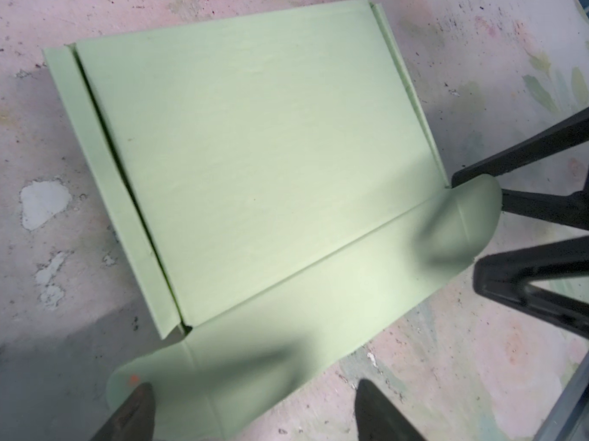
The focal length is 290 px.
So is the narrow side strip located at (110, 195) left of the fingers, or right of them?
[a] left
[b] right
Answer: [a] left
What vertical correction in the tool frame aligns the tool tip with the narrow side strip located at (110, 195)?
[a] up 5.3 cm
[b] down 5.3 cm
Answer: [a] up 5.3 cm
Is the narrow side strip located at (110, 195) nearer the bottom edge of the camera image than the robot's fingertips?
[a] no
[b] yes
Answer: [a] no
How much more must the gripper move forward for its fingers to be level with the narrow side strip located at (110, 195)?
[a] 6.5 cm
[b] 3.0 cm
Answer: [b] 3.0 cm
